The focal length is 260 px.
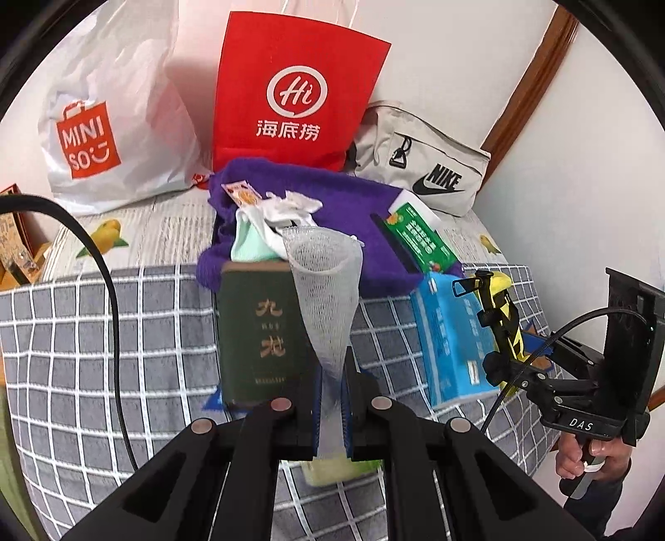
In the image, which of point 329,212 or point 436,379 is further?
point 329,212

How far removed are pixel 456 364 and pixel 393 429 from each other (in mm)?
208

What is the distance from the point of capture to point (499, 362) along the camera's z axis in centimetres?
14.8

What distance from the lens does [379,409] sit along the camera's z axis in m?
0.074

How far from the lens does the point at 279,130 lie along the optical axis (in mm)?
328

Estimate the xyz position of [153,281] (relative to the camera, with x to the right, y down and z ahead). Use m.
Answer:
(-0.184, -0.009, 0.224)

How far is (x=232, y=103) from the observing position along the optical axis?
0.885 feet

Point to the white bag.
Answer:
(121, 121)

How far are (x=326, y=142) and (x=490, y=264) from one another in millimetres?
387

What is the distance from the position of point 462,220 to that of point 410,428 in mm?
604

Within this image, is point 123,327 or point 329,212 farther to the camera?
point 329,212

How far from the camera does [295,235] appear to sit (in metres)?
0.121

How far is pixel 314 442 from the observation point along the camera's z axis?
6.4 centimetres

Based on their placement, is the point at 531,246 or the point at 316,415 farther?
the point at 531,246

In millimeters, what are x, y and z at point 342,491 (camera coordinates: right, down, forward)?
(13, 188, 183)

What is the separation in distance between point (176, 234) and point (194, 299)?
0.362 feet

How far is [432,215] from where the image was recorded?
37.3 centimetres

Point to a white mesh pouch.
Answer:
(324, 291)

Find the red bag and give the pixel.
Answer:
(297, 91)

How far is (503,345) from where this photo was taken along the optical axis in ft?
0.499

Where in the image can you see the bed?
[83,333]
